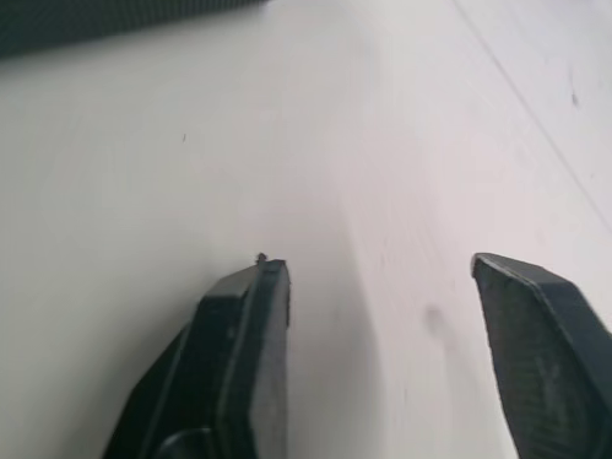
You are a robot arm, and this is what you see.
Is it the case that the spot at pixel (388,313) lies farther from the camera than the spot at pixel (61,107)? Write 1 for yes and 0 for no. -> 1
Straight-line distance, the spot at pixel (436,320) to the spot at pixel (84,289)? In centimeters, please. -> 8.9 centimetres.
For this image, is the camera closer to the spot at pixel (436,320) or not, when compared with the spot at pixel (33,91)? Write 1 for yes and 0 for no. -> 0
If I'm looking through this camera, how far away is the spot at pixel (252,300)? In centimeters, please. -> 7.6 centimetres.
